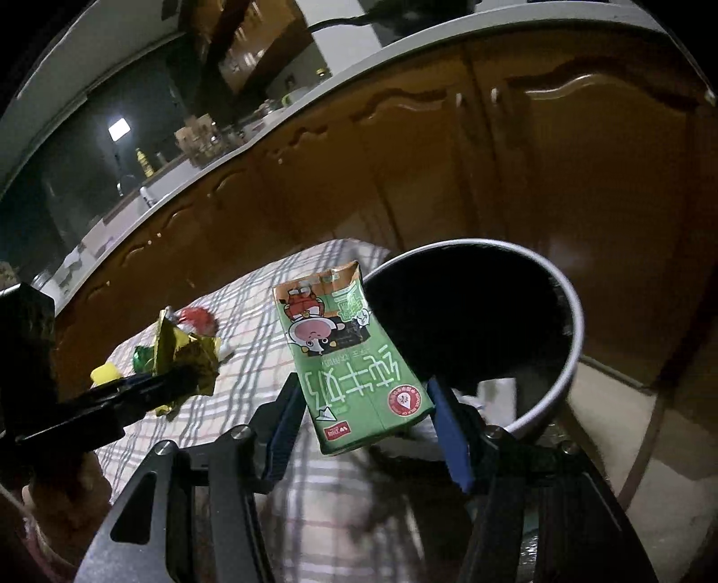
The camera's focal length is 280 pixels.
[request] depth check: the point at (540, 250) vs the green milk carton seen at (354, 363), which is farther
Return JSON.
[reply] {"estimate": "point at (540, 250)"}
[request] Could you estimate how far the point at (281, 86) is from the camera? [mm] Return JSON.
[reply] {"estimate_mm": 1471}
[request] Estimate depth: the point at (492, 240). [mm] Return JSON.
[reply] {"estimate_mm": 230}
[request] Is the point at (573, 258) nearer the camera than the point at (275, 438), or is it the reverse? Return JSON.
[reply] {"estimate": "point at (275, 438)"}
